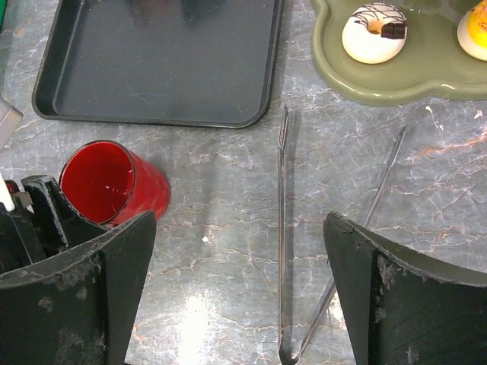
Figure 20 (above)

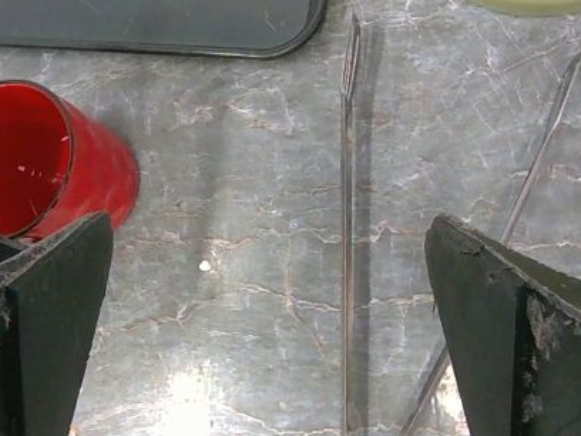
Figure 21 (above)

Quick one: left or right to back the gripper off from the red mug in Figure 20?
right
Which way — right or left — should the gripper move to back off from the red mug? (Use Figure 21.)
right
